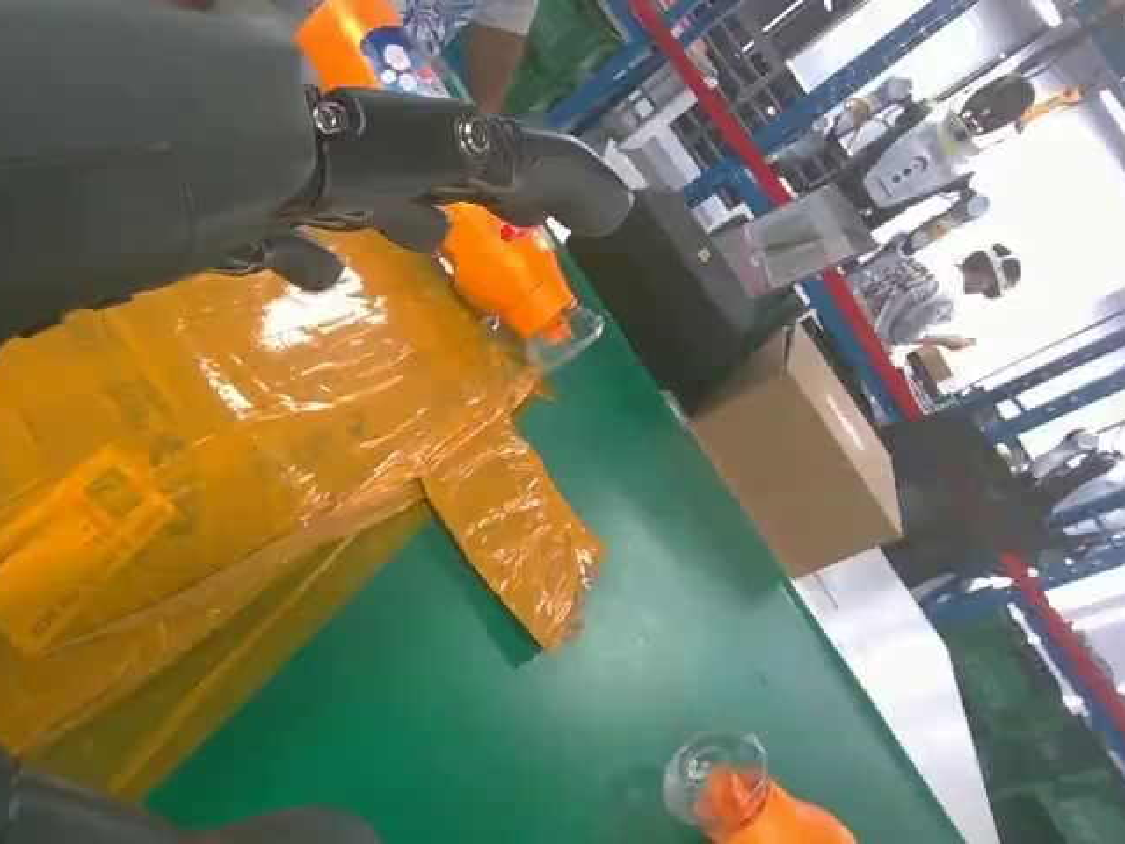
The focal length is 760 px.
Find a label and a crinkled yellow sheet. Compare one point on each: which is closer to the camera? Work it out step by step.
Label: at (43, 563), depth ~ 25.0 cm
Crinkled yellow sheet: at (183, 443), depth ~ 31.8 cm
Comparison: 25.0 < 31.8
Answer: label
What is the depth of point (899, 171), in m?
2.872
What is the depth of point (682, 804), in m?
0.451
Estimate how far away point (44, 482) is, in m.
0.264
